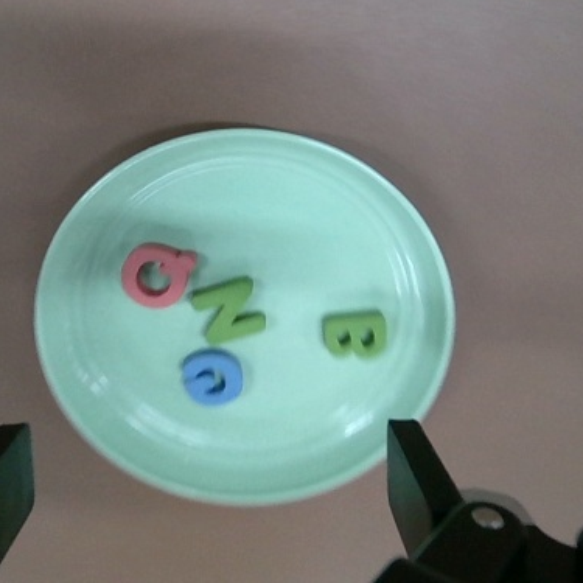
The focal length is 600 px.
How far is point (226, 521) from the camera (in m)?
0.350
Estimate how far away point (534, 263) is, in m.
0.299
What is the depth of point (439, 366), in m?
0.288
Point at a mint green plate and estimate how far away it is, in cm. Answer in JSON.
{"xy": [279, 209], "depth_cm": 28.8}
